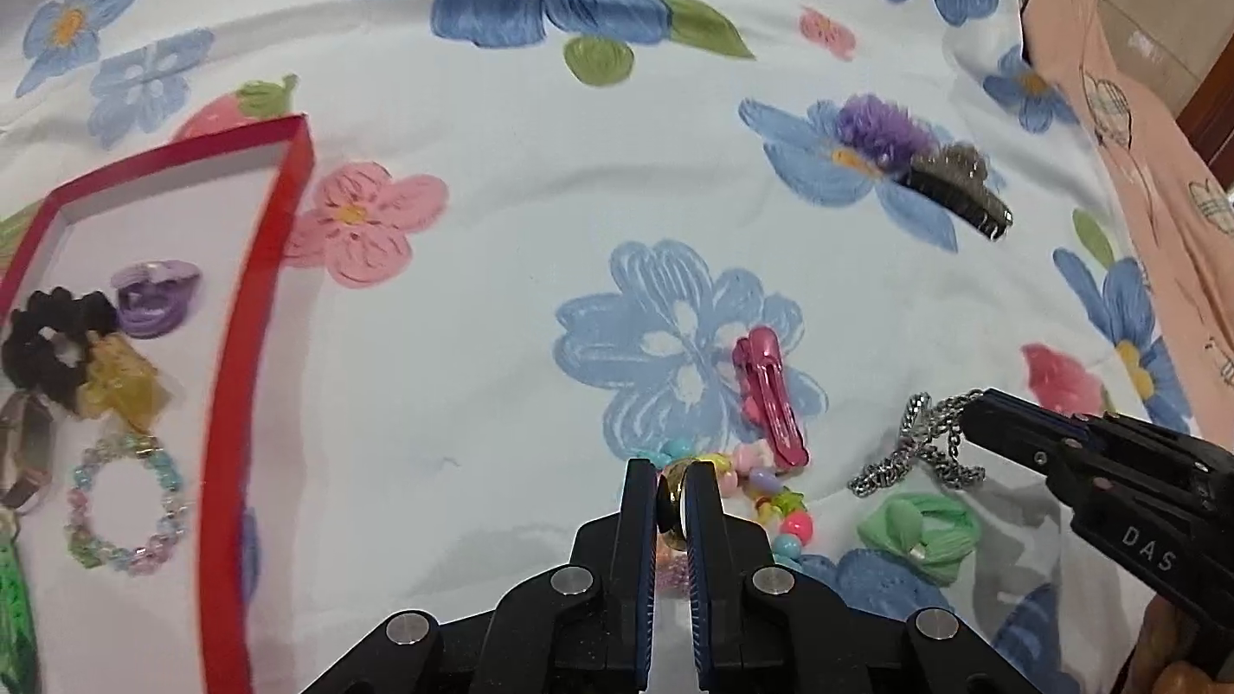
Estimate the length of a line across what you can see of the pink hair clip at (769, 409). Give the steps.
Physical size ≈ 5.8 cm
Edge pixels: (749, 331), (786, 473)
Size in the image = √((786 − 749)² + (473 − 331)²) = 147 px
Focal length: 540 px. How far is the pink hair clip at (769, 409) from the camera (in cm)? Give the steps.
Distance from the camera = focal length × physical size / size in the image = 540 × 5.8 / 147 = 21.3 cm
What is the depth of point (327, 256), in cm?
19.3
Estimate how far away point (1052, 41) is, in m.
0.464
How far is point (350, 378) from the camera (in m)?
0.168
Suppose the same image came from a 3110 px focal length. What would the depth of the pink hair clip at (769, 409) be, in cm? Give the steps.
Distance from the camera = focal length × physical size / size in the image = 3110 × 5.8 / 147 = 122.7 cm
